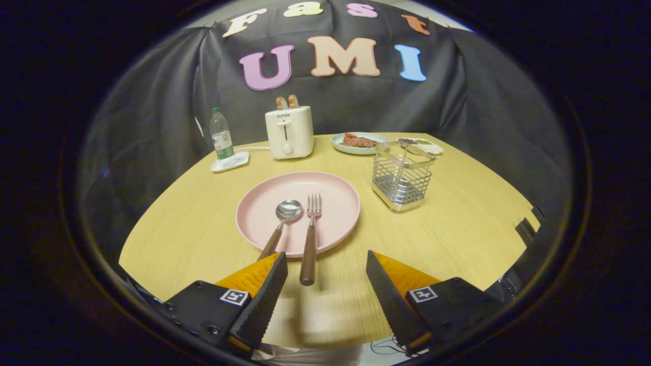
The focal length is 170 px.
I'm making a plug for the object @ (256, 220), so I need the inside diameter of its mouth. 20.5 cm.
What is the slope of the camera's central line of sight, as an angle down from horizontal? 35 deg.
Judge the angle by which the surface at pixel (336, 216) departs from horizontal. 7 deg.
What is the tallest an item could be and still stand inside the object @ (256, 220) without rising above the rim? 2.7 cm.
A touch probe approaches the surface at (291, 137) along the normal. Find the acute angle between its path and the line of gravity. 88 deg.
